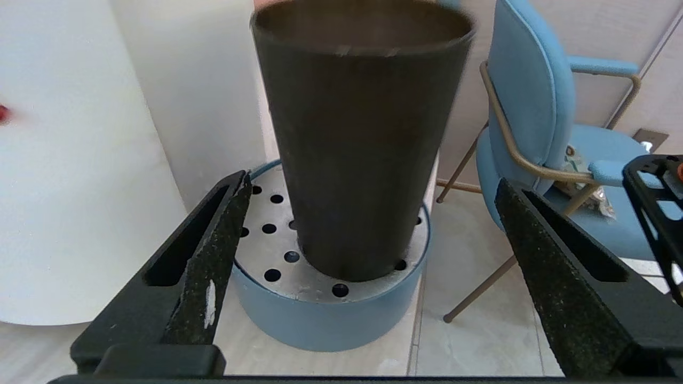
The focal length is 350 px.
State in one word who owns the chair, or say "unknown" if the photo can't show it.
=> Unknown
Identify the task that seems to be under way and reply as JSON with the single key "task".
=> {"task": "placing or picking up a cup on a round perforated tray"}
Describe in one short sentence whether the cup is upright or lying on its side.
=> The cup is upright.
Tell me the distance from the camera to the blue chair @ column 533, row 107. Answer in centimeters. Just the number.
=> 64.1
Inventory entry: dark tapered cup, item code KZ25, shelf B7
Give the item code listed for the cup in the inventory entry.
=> Item code KZ25
